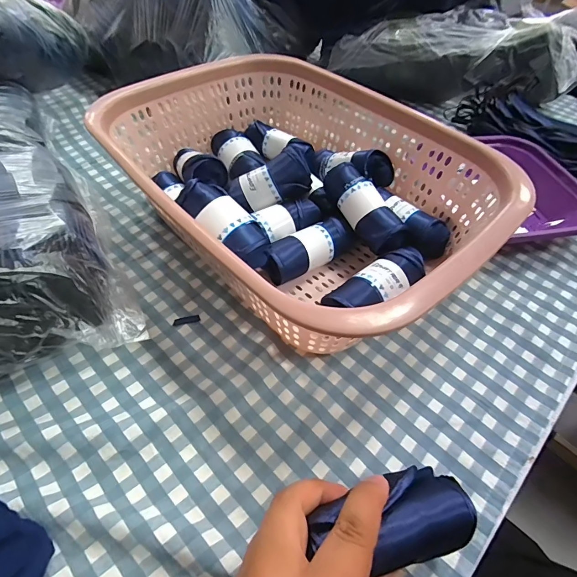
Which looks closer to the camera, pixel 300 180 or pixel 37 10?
pixel 300 180

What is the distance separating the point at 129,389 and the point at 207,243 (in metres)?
0.139

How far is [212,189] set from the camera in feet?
1.071

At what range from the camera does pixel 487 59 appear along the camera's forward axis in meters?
0.563

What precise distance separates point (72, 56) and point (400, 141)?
0.463 m

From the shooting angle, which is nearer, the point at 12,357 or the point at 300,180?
the point at 12,357

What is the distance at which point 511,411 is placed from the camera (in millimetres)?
290

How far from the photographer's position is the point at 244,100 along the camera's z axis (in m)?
0.467

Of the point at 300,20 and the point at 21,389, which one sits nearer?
the point at 21,389

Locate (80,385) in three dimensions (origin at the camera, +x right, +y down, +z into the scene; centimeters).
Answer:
(-16.5, 7.8, 28.9)

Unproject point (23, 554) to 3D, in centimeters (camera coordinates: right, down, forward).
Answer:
(-15.8, 15.8, 21.6)

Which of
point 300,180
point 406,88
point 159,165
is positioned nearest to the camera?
point 300,180

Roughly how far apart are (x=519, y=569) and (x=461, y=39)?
711mm

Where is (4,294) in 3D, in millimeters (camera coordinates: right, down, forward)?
(-199, 4, 255)

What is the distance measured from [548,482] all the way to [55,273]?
4.237 feet

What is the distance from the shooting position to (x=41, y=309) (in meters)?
0.269

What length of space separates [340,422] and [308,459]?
38 mm

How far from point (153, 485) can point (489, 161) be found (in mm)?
378

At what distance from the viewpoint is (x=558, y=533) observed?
97.7cm

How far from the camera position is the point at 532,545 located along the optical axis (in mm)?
470

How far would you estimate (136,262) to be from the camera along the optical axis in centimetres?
37.2

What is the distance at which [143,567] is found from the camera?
220 millimetres

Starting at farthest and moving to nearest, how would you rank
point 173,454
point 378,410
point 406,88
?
point 406,88 > point 378,410 > point 173,454
